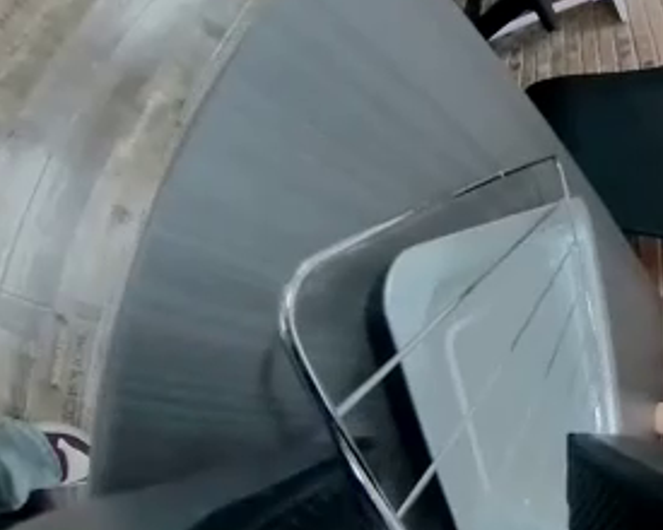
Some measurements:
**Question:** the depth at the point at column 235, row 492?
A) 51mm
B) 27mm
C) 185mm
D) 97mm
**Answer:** D)

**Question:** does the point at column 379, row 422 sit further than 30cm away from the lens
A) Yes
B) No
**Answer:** B)

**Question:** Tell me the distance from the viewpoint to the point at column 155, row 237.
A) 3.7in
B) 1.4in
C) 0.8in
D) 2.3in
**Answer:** A)

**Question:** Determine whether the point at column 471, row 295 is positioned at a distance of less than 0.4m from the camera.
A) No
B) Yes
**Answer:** B)

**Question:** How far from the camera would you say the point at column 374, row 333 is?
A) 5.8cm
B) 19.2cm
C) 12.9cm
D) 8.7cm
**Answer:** C)

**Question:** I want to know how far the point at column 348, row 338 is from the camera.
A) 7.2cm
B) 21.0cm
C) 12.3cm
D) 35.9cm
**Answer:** C)

